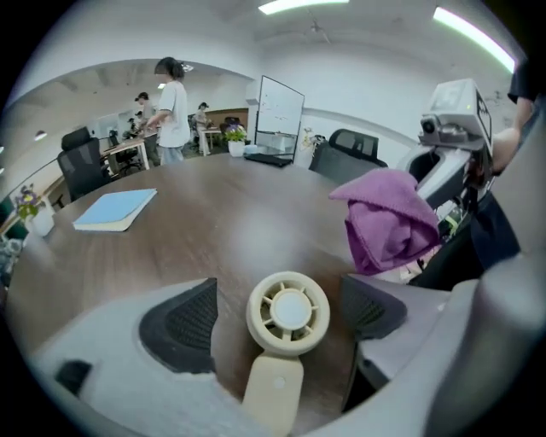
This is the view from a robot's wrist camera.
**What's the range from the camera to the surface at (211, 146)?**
365.1cm from the camera.

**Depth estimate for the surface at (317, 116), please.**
Depth: 234.3cm.

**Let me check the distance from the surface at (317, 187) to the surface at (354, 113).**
Best guess: 275.1cm.

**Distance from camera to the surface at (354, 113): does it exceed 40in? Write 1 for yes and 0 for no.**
1

